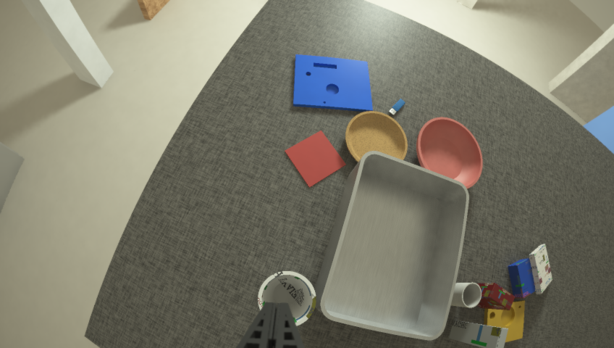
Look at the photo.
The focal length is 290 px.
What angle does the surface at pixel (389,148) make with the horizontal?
About 0°
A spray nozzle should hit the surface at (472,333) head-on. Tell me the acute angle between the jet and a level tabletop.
About 0°
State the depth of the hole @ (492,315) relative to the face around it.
About 9 millimetres
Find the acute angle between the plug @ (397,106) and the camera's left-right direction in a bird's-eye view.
About 47°
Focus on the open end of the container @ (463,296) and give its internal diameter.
About 39 millimetres
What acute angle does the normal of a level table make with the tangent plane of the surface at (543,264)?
About 69°
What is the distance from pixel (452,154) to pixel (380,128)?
About 160 millimetres
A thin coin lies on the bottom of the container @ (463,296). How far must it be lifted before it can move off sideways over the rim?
About 66 millimetres
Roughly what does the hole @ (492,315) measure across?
About 15 millimetres
